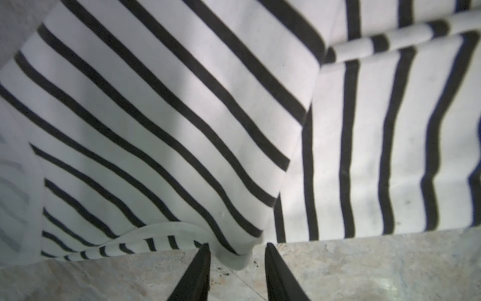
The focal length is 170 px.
> Along the direction of approach, how far does the cloth located at (233, 124) lie ahead of the tips?
about 20 millimeters
> Could you tell me how far to the left or right the cloth located at (233, 124) is from the fingers?
1 millimeter left
